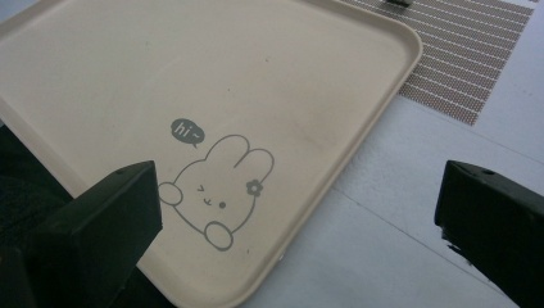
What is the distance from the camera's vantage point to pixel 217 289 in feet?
0.522

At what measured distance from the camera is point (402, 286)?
152 mm

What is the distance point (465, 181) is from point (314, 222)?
10.3 cm

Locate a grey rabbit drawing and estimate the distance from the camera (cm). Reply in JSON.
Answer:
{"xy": [213, 189], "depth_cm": 19.0}

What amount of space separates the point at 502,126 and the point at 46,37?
0.424 m

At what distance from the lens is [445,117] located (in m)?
0.202

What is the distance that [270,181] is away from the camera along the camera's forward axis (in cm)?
18.9

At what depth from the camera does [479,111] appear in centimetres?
20.2

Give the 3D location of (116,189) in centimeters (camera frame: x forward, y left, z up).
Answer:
(7.0, 3.9, -0.9)

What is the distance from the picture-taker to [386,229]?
6.61 inches

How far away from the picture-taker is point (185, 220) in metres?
0.181

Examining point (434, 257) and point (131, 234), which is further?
point (434, 257)

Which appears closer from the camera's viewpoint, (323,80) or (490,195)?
(490,195)

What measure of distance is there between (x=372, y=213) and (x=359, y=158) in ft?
0.128

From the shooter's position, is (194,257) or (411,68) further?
(411,68)

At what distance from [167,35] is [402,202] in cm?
25.7

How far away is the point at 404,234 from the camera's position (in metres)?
0.166

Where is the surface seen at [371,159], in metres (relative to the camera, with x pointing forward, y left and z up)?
(0.191, -0.068, -0.004)
